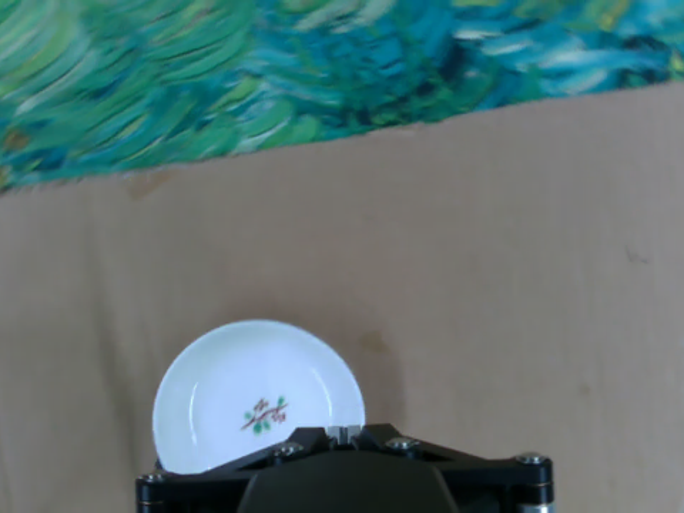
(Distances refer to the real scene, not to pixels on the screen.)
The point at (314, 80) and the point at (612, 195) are 17 cm apart.
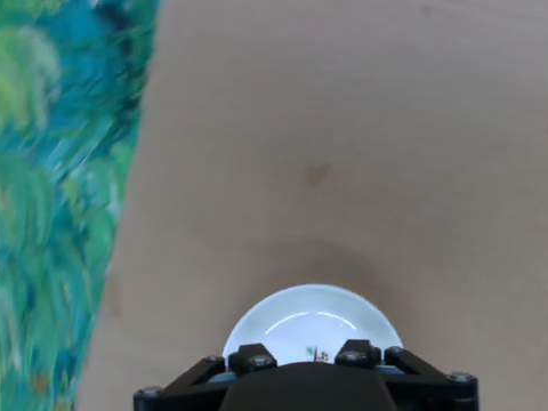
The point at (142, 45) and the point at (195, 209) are 10 cm apart.
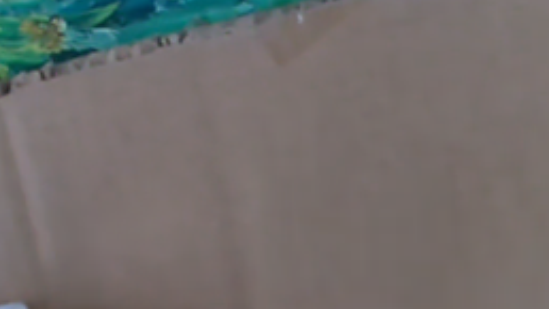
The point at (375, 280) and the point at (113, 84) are 9 cm apart.
